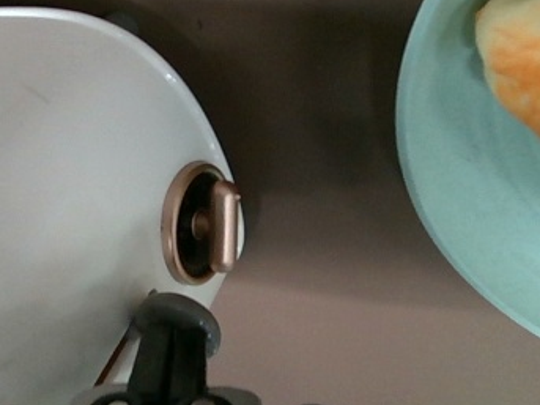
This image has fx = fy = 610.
| the toaster button @ 170,312 distance from point 232,350 (inches) | 7.9 |
| point 425,81 distance from the copper knob @ 202,224 (inches) | 3.2 |
| point 240,123 distance from point 118,205 (inches) | 2.7 |
| point 312,33 distance from point 317,383 (inches) | 8.6 |
| camera range to the toaster button @ 170,312 (inches) | 6.3 |
| the copper knob @ 202,224 depth value (inches) | 7.7 |
